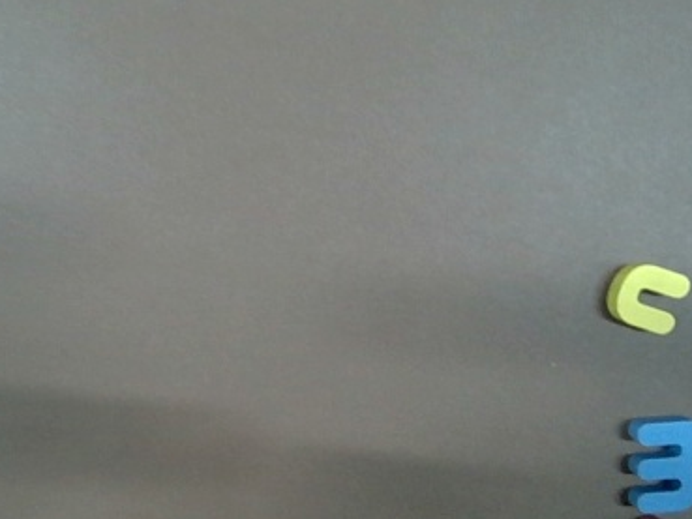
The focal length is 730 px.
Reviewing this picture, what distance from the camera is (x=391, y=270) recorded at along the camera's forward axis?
0.279m

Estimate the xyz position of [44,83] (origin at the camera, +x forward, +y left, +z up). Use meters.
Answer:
(0.258, 0.111, 0.065)

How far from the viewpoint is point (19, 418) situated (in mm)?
266

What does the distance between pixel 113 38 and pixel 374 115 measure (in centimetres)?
9.9

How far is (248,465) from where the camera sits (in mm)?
279

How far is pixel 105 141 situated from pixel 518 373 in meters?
0.179

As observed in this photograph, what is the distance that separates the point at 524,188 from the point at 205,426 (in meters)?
0.150

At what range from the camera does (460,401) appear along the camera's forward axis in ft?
0.940

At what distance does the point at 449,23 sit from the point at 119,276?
15.2 cm

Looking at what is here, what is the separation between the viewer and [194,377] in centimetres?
27.3

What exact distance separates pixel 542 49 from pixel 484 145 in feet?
0.129

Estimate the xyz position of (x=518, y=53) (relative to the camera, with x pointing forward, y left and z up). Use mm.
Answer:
(278, -61, 74)

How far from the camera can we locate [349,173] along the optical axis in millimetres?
274

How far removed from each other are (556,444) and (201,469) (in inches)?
5.48

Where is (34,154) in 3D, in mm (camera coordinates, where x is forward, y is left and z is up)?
(259, 115, 39)

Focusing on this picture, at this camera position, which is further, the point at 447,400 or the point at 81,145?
the point at 447,400

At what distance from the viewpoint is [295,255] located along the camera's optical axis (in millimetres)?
274

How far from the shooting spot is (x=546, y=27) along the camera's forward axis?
278mm

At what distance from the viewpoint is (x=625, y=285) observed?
0.283 m

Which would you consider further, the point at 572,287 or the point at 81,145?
the point at 572,287

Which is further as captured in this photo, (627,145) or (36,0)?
(627,145)
